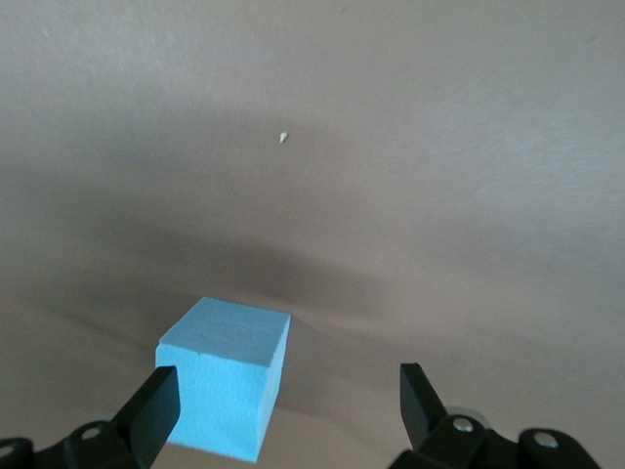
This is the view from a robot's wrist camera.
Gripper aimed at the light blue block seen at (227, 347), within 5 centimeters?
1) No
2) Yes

2

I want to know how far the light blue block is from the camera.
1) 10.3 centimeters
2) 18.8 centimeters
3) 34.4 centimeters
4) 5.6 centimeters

2

